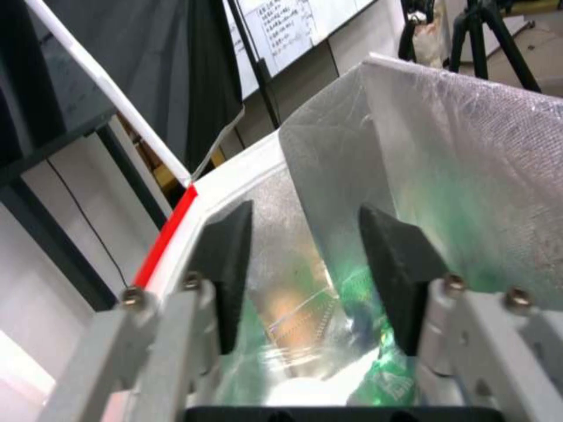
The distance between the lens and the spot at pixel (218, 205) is 270 mm.
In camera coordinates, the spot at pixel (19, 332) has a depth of 658 mm.
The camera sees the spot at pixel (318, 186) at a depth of 300 mm.
